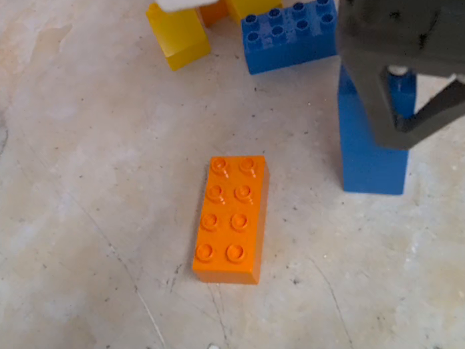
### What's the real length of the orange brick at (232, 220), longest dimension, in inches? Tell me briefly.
From one end to the other, the orange brick at (232, 220) is roughly 2.6 inches.

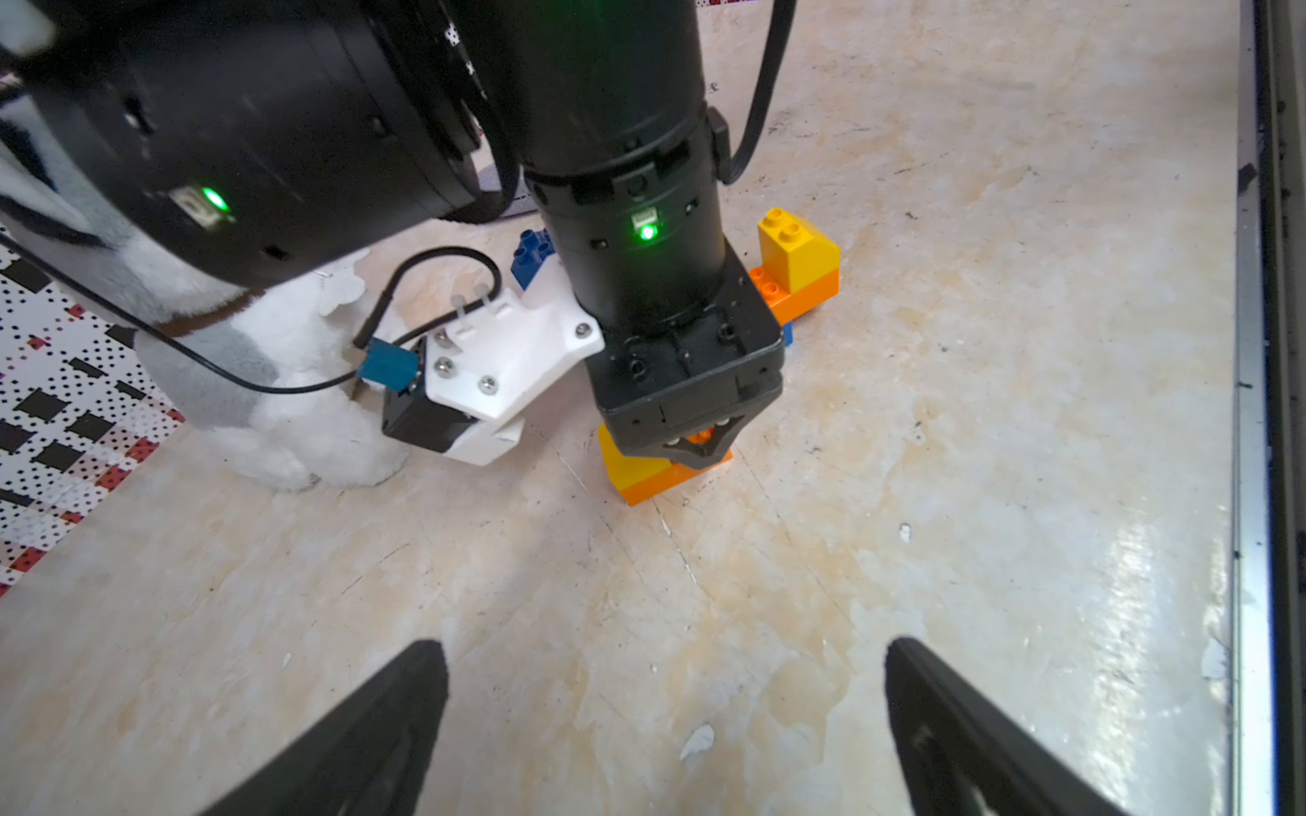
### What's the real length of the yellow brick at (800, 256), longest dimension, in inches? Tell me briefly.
From one end to the other, the yellow brick at (800, 256) is roughly 1.7 inches.

